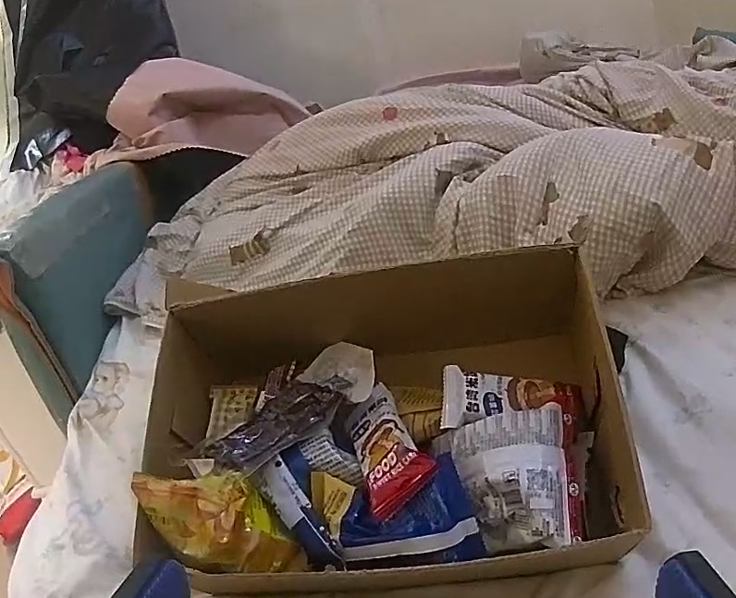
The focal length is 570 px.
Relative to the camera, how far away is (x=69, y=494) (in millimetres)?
463

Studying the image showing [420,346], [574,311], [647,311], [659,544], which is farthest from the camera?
[647,311]

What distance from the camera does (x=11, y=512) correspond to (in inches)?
42.52

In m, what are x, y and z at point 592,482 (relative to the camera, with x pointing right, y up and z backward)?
(0.147, -0.118, -0.340)

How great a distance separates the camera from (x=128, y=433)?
0.55 metres

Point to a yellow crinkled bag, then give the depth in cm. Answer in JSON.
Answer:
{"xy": [219, 515], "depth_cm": 28.1}

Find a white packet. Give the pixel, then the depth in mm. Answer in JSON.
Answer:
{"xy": [518, 478], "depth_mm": 294}

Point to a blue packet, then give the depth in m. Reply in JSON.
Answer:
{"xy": [418, 535], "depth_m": 0.295}

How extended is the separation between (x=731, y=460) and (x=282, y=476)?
0.30m

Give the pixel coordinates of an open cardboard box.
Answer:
[615,465]

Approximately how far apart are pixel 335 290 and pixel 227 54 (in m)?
1.52

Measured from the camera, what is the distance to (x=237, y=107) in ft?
3.82

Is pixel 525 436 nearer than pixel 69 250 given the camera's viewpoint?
Yes

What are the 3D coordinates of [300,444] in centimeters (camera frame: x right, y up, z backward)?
(-4.3, -8.9, -34.6)

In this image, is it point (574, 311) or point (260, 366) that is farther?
point (260, 366)

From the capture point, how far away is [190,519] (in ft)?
0.94

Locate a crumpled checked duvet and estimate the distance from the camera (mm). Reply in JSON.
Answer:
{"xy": [538, 189], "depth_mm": 564}

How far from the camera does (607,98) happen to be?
0.69m

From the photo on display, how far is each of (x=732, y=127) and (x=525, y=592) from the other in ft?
1.92

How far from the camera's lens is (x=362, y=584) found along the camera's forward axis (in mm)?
295

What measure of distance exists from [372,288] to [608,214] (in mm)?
266

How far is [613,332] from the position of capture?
47.8cm
